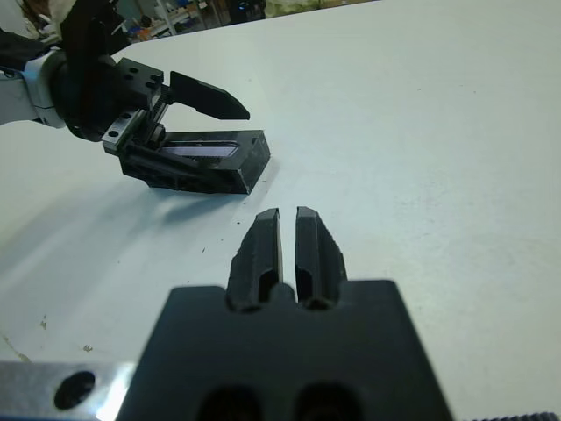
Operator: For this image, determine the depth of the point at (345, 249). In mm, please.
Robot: 157 mm
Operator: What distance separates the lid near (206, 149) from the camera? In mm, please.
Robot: 229 mm
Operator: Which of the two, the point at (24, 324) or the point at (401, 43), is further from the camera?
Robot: the point at (401, 43)
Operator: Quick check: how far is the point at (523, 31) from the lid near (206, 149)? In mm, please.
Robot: 397 mm
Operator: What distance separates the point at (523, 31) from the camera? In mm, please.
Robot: 296 mm
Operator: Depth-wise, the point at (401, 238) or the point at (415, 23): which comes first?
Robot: the point at (401, 238)
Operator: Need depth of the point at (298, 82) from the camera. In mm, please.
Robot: 338 mm
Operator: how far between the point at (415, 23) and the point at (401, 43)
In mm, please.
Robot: 80 mm
